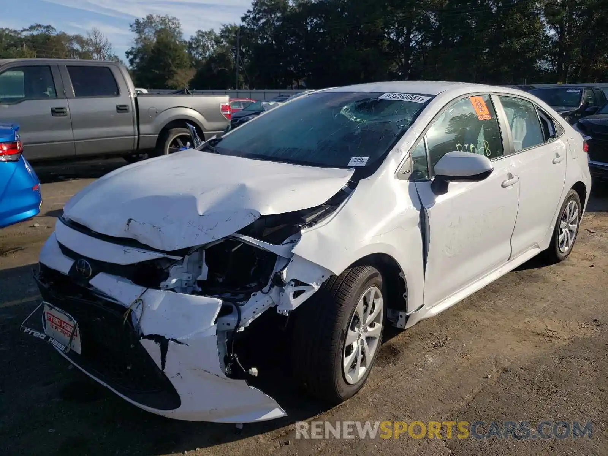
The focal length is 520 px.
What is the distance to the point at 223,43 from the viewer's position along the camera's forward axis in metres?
76.9

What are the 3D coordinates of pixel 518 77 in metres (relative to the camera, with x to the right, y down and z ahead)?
(15.14, -10.63, 37.03)

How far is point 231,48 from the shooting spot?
221ft

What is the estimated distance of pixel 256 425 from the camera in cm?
265

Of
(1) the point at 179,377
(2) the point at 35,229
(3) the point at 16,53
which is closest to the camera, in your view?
(1) the point at 179,377

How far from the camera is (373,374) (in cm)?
315

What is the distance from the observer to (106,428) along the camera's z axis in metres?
2.58

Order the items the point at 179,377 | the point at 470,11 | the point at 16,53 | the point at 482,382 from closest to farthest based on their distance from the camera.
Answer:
the point at 179,377
the point at 482,382
the point at 470,11
the point at 16,53

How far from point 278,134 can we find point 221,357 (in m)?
1.92

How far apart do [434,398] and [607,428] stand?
871 millimetres

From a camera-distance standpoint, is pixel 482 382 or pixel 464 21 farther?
pixel 464 21

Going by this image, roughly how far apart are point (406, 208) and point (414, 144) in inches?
18.4

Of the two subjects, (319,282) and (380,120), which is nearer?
(319,282)

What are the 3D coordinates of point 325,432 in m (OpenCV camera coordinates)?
(0.11, 1.02, 2.61)

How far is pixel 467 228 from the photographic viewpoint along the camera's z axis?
11.1ft

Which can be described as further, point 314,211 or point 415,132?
point 415,132

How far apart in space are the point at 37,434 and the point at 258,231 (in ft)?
4.75

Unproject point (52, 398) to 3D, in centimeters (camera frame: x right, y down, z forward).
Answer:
(-135, 91, 281)

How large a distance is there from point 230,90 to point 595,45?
90.0 feet

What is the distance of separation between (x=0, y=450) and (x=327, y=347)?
5.17ft

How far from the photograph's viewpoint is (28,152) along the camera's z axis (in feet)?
24.9

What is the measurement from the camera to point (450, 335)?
366 centimetres

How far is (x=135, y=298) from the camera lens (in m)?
2.34
